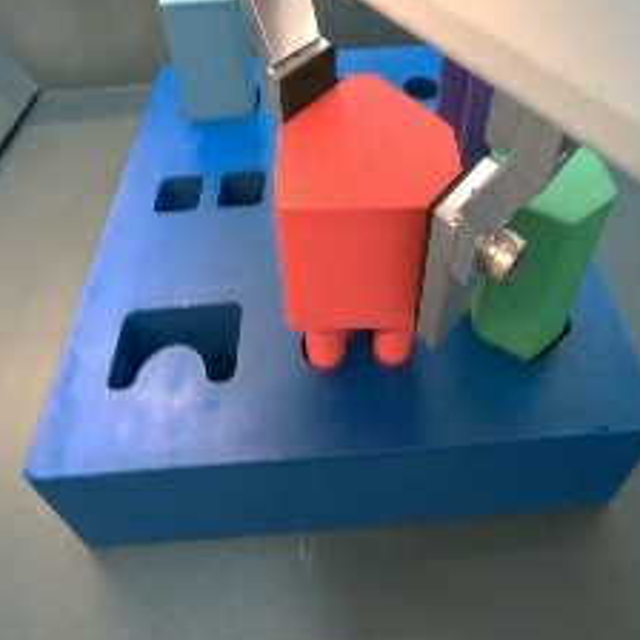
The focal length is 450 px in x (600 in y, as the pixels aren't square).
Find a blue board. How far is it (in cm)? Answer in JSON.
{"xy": [332, 452], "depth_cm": 15.6}
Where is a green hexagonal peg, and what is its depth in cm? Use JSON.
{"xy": [535, 252], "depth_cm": 14.8}
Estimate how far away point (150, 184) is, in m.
0.236
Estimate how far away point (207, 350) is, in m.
0.208
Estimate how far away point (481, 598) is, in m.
0.178
